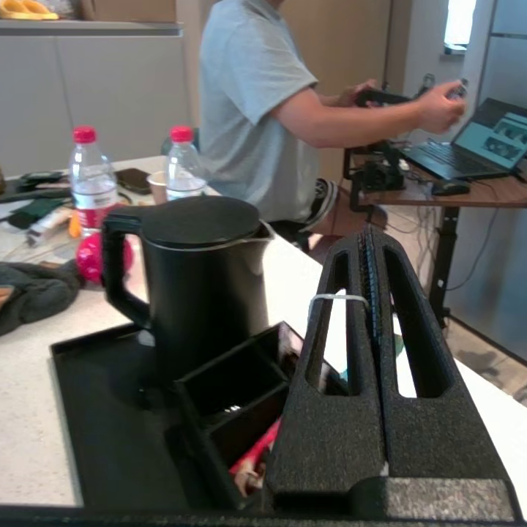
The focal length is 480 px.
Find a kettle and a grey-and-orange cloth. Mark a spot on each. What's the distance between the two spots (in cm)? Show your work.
Kettle: at (205, 235), depth ≈ 44.9 cm
Grey-and-orange cloth: at (10, 295), depth ≈ 64.5 cm
Difference across the image ≈ 32.4 cm
Depth difference = 64.5 − 44.9 = 19.6 cm
Distance = √(difference across the image² + depth difference²) = √(32.4² + 19.6²) = 37.9 cm
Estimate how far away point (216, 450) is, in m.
0.371
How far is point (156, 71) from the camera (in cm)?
213.7
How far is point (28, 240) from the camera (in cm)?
83.8
